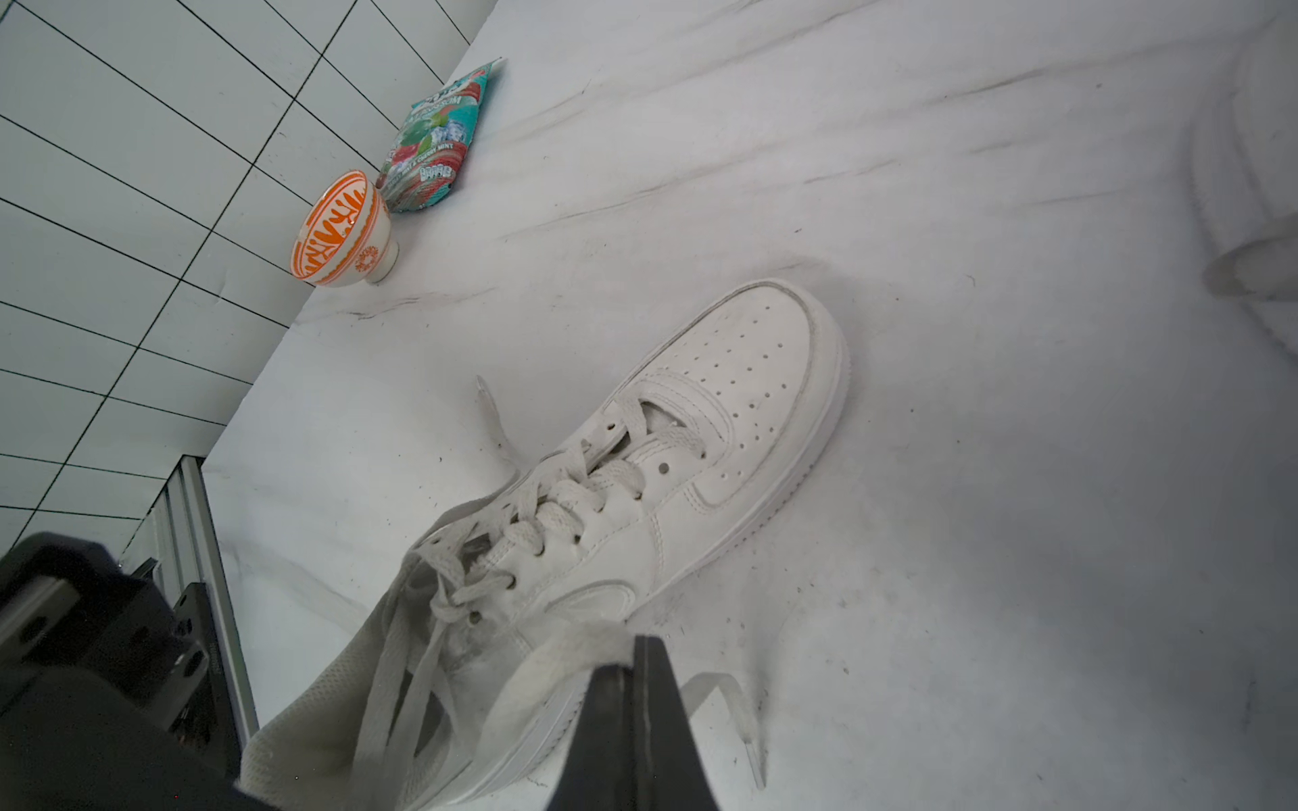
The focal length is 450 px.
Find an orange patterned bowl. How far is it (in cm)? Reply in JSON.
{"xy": [345, 249], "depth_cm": 40.4}
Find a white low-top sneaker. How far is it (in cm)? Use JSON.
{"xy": [524, 550], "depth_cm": 15.5}
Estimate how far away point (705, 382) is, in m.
0.182
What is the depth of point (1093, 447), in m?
0.165
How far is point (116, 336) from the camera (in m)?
0.482
